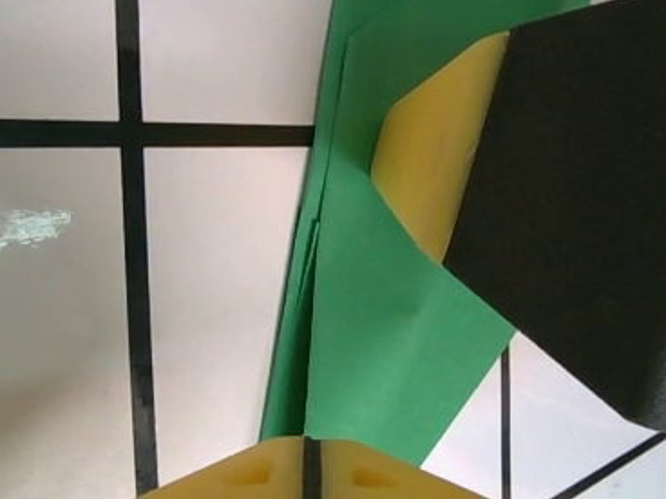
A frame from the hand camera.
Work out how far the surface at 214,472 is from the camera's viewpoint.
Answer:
81 mm
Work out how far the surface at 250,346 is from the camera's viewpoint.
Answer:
128 mm
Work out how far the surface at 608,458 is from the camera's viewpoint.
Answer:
224 mm
